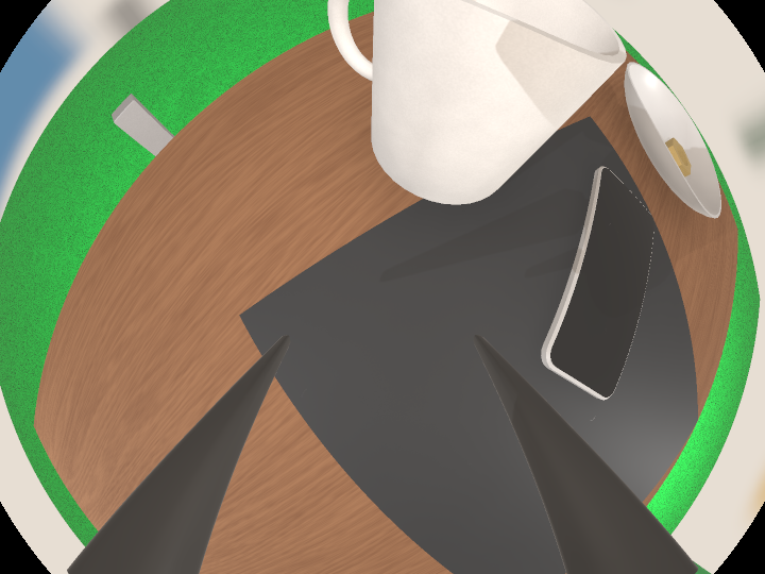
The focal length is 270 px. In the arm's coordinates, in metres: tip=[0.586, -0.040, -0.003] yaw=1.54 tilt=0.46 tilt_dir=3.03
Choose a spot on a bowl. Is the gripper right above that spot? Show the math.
Bowl: pixel (655, 147)
Spot straight below the gripper: (379, 333)
Offset right in the picture: about 0.232 m
Offset up in the picture: about 0.138 m
Picture right, in the arm's axes = (cos(yaw), sin(yaw)) = (cos(1.54), sin(1.54)) = (0.031, 1.000)
Picture up, in the arm's axes = (-sin(yaw), cos(yaw)) = (-1.000, 0.031)
Move = offset right * picture right + offset up * picture up = 0.232 * (0.031, 1.000) + 0.138 * (-1.000, 0.031) = (-0.131, 0.236) m
Goal = tip + move = (0.586, -0.040) + (-0.131, 0.236) = (0.455, 0.196) m
Length of the move = sqrt((-0.131)^2 + 0.236^2) = 0.270 m
Lined up (within 0.02 m)? 0.270 >= 0.02, so no
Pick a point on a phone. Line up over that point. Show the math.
Phone: pixel (602, 290)
Spot straight below the gripper: (379, 333)
Offset right in the picture: about 0.138 m
Offset up in the picture: about 0.019 m
Picture right, in the arm's axes = (cos(yaw), sin(yaw)) = (cos(1.54), sin(1.54)) = (0.031, 1.000)
Picture up, in the arm's axes = (-sin(yaw), cos(yaw)) = (-1.000, 0.031)
Move = offset right * picture right + offset up * picture up = 0.138 * (0.031, 1.000) + 0.019 * (-1.000, 0.031) = (-0.015, 0.139) m
Goal = tip + move = (0.586, -0.040) + (-0.015, 0.139) = (0.571, 0.099) m
Length of the move = sqrt((-0.015)^2 + 0.139^2) = 0.140 m
Lined up before moving (within 0.02 m)? 0.140 >= 0.02, so no
